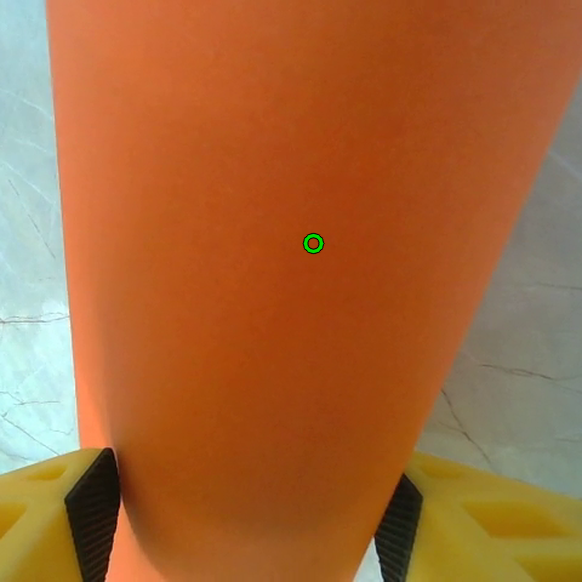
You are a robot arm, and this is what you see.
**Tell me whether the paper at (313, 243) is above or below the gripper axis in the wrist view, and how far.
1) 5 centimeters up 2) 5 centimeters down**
1) 5 centimeters up

